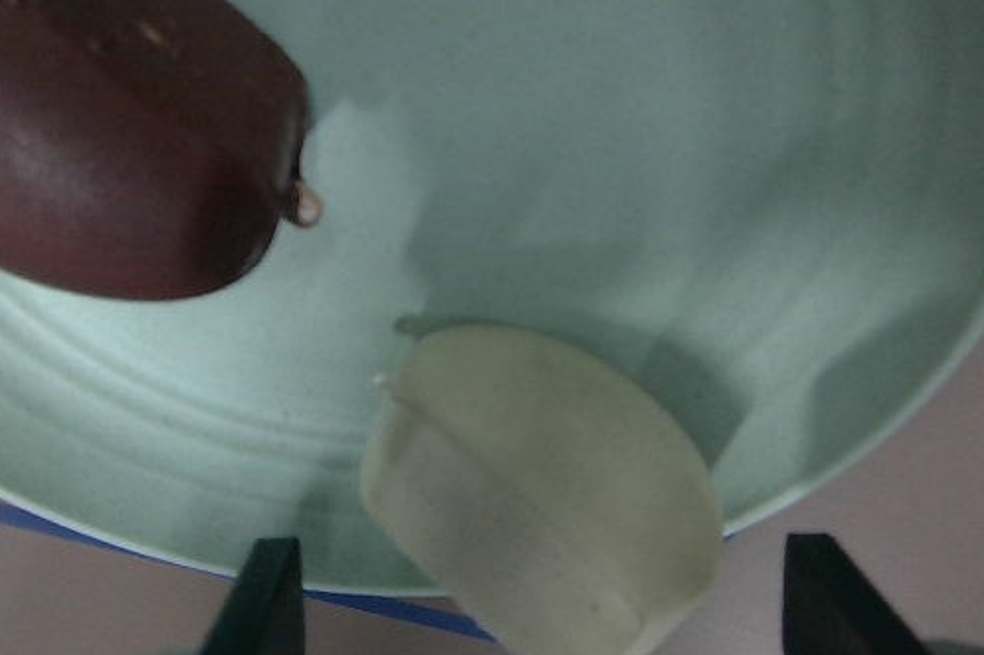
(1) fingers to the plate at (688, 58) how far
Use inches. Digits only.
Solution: 3.6
